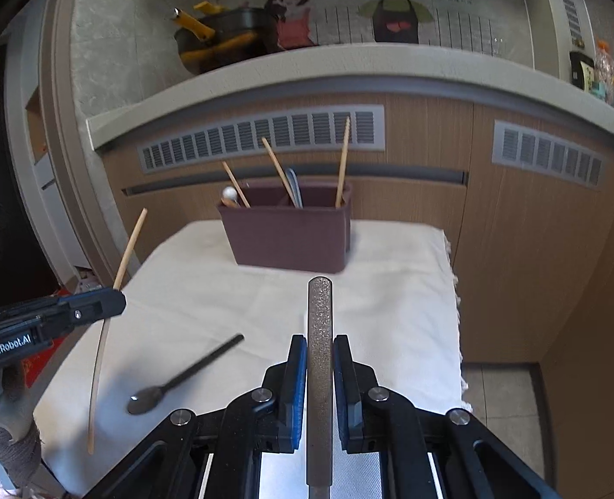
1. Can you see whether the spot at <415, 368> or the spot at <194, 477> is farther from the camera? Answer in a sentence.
Between the spot at <194, 477> and the spot at <415, 368>, the one that lies farther from the camera is the spot at <415, 368>.
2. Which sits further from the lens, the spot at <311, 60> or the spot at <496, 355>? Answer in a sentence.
Seen from the camera, of the spot at <496, 355> and the spot at <311, 60> the further one is the spot at <496, 355>.
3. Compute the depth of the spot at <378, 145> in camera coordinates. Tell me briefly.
The spot at <378, 145> sits 42.3 cm from the camera.
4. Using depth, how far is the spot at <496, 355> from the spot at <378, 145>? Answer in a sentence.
The spot at <378, 145> lies at a distance from the spot at <496, 355> of about 66.5 cm.
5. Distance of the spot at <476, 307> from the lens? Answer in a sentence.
From the lens, the spot at <476, 307> is about 52.5 cm away.
